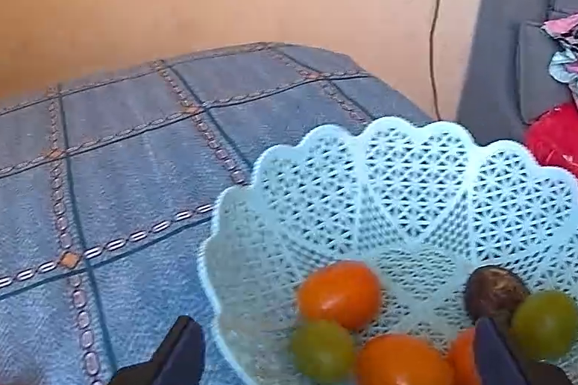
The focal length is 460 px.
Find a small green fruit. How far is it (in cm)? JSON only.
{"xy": [322, 350], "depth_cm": 18.2}
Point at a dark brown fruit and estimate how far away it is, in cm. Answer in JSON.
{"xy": [495, 290], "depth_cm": 21.9}
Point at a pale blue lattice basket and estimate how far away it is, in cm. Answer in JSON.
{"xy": [419, 186], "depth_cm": 28.8}
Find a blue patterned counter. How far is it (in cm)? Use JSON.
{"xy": [9, 216], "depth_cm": 26.0}
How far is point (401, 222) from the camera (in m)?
0.28
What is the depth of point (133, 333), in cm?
21.2
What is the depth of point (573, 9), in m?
1.27
